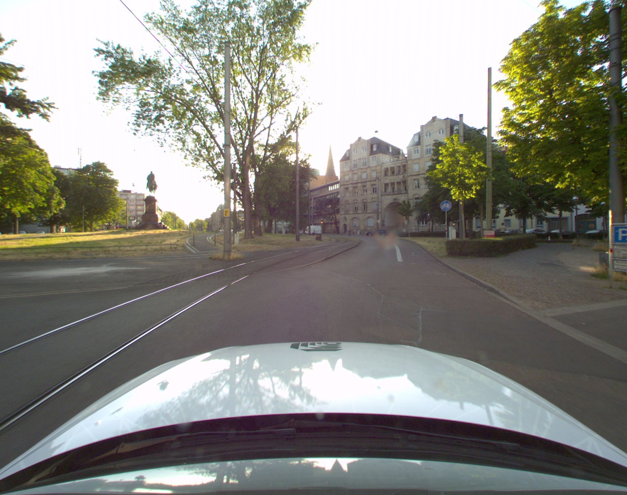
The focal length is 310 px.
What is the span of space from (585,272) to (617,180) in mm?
3452

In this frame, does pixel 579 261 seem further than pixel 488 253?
No

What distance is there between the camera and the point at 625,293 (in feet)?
25.2

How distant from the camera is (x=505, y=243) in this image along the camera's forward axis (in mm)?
17493

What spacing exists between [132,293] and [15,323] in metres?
2.62

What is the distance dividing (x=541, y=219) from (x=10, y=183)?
2814 inches

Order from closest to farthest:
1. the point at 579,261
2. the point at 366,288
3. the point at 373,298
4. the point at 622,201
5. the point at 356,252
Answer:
the point at 373,298 < the point at 366,288 < the point at 622,201 < the point at 579,261 < the point at 356,252

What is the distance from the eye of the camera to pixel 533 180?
14.1 meters

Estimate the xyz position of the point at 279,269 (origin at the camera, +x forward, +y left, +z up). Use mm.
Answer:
(12267, 1363, -830)

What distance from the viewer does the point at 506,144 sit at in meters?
13.2

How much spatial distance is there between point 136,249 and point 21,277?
39.0ft

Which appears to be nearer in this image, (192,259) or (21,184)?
(192,259)

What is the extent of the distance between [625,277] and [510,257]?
687cm

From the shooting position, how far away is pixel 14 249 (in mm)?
21734

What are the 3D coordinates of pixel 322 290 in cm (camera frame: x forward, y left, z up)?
(791, -22, -106)

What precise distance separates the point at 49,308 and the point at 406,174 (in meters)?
73.1

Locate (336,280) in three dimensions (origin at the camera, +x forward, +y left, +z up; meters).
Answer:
(9.89, -0.69, -0.99)

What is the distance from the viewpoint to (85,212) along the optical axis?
65.6m

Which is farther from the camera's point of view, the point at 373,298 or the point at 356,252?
the point at 356,252

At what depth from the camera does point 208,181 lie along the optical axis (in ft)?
117

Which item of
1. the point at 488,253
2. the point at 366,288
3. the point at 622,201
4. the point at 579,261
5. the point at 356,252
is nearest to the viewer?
the point at 366,288

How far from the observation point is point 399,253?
20832 millimetres

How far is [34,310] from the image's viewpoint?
614cm
